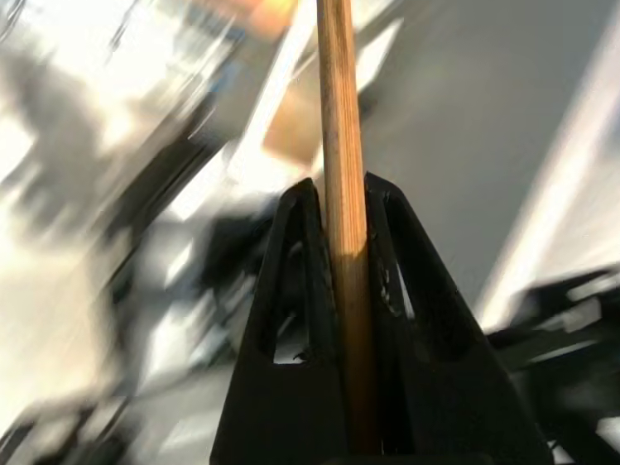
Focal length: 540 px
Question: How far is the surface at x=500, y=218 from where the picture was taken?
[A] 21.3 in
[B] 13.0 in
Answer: [B]

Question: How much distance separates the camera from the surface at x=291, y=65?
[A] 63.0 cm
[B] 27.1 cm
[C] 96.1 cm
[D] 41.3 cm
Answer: [D]

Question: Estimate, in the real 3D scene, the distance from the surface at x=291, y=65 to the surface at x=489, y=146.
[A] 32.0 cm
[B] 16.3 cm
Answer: [B]

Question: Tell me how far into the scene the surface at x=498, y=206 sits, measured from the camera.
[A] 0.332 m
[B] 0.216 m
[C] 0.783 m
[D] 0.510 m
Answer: [A]

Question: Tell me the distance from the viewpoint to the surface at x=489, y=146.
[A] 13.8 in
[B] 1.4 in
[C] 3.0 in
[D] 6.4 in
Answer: [A]

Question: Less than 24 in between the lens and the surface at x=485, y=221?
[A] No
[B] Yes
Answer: [B]

